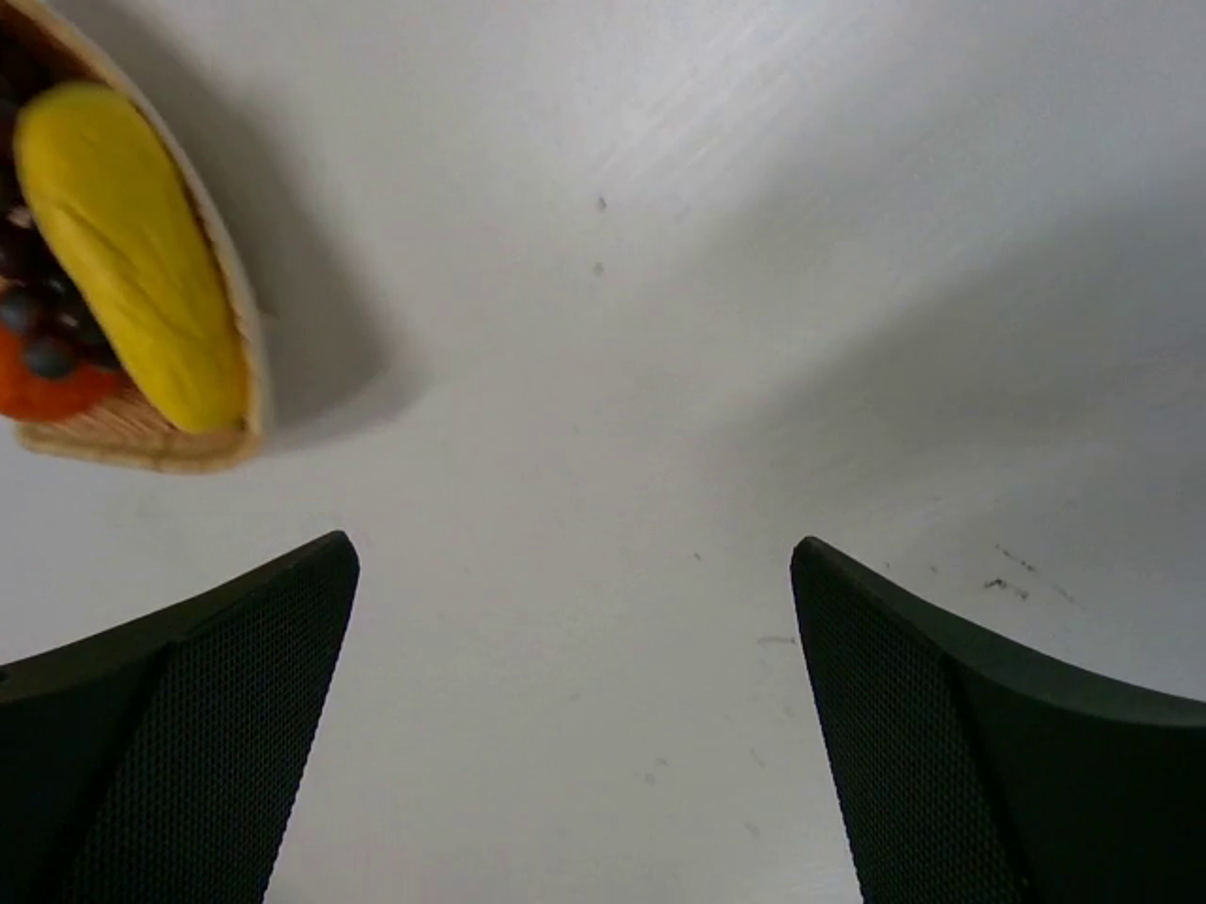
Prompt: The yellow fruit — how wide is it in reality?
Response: about 1.7 inches

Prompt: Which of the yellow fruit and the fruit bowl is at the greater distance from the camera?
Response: the fruit bowl

